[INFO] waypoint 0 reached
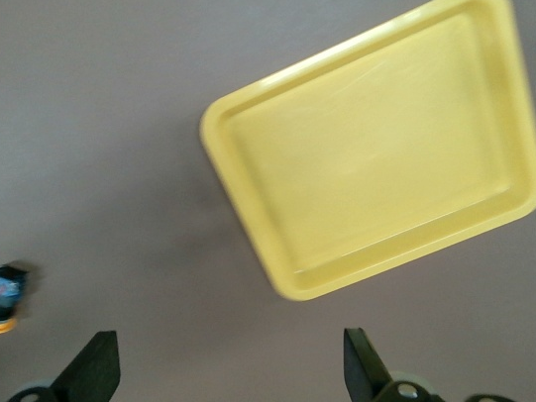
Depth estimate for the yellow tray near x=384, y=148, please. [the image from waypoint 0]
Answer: I'd say 44.6 cm.
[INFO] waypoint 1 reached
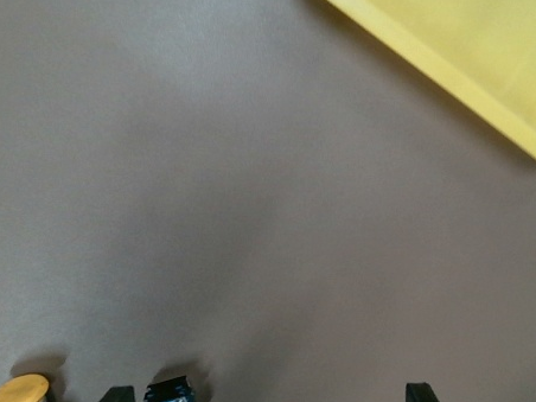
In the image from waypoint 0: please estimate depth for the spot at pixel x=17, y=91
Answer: Somewhere near 40.8 cm.
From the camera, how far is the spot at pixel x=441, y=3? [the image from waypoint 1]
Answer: Roughly 31.7 cm from the viewpoint.
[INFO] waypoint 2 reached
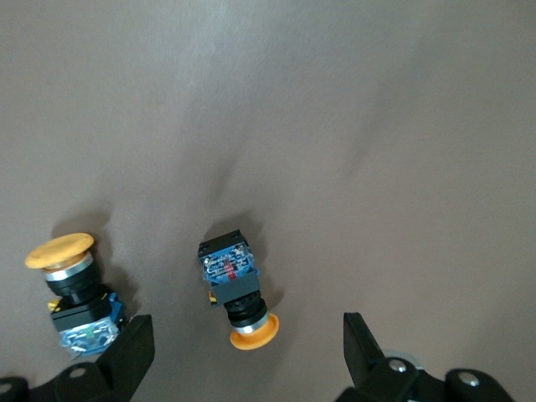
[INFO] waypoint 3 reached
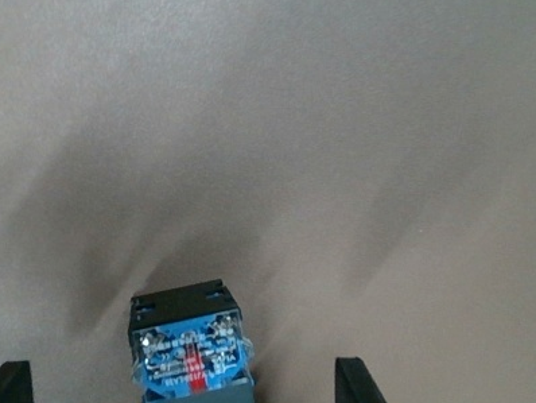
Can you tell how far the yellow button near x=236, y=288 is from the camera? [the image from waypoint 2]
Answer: The camera is 22.4 cm from the yellow button near x=236, y=288.
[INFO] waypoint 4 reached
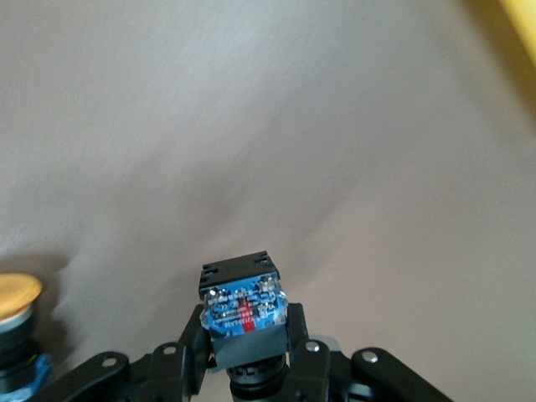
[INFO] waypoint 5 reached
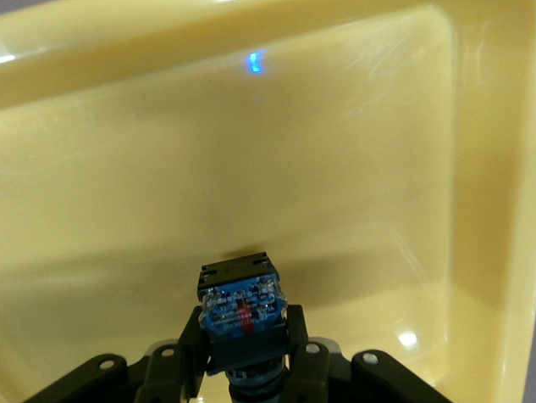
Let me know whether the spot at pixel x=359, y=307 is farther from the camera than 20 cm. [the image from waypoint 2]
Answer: yes
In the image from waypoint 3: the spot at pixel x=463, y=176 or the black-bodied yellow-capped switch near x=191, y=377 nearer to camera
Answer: Closer: the black-bodied yellow-capped switch near x=191, y=377
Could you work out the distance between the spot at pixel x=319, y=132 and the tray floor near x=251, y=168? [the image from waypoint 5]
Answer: roughly 3.3 cm
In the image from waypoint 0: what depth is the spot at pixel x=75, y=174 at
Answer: Close to 44.1 cm.
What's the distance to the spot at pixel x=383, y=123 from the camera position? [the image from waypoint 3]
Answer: Maybe 18.9 cm.
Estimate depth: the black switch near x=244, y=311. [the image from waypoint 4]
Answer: 13.3 cm, roughly.
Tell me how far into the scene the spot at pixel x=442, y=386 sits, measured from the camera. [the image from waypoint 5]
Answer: The spot at pixel x=442, y=386 sits about 20.2 cm away.
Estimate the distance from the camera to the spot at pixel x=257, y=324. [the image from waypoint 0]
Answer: Its depth is about 51.8 cm.
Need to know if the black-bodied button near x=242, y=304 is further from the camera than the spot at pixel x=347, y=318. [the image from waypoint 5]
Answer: no
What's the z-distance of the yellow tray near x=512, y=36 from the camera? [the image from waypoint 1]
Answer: Approximately 32.8 cm.
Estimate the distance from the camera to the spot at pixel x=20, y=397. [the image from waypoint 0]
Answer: Close to 10.1 cm.
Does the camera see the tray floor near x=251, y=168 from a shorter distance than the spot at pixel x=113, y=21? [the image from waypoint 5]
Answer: no
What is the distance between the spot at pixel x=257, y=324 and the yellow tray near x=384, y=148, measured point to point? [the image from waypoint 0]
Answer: 28.1 cm
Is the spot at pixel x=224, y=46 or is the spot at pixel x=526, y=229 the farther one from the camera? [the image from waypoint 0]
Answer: The more distant is the spot at pixel x=526, y=229.
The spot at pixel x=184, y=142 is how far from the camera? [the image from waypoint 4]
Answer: I'd estimate 19.8 cm.
